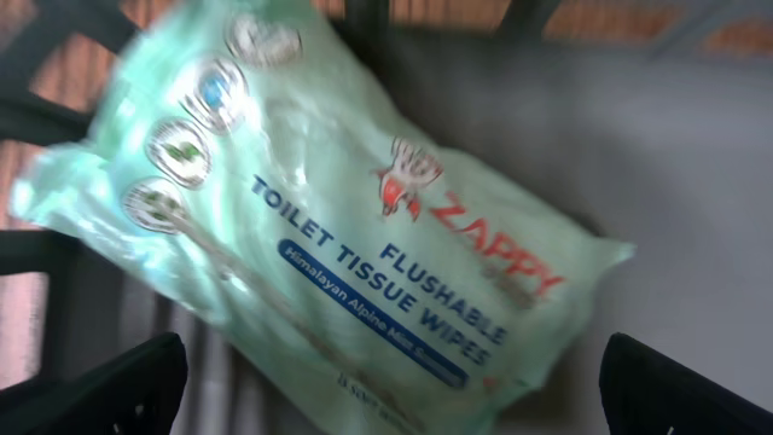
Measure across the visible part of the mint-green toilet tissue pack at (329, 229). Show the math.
Physical size: about 12.0 cm
Opposite edges: (113, 74), (543, 382)
Size in the image = sqrt((543 - 113)^2 + (382 - 74)^2) = 529 px
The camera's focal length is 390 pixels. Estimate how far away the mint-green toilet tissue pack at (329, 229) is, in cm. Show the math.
Depth = focal length * physical size / size in the image = 390 * 12.0 / 529 = 8.8 cm
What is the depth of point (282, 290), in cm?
8.6
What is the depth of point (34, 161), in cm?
8.8
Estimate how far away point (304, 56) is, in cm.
8.3
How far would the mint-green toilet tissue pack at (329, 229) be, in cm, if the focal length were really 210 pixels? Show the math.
Depth = focal length * physical size / size in the image = 210 * 12.0 / 529 = 4.8 cm
